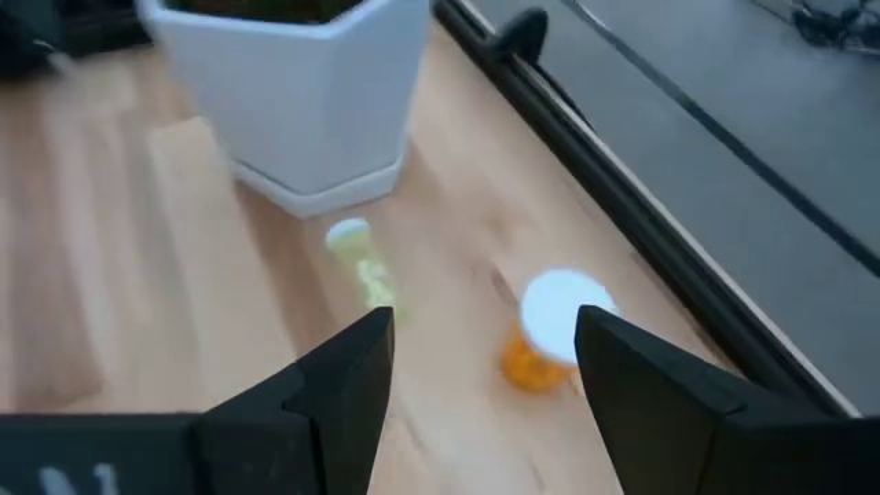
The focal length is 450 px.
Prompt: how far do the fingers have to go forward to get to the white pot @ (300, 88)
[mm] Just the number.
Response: 126

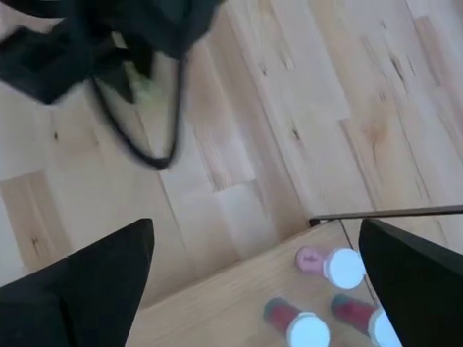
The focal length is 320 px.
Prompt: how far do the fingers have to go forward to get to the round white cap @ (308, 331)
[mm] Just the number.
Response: 58

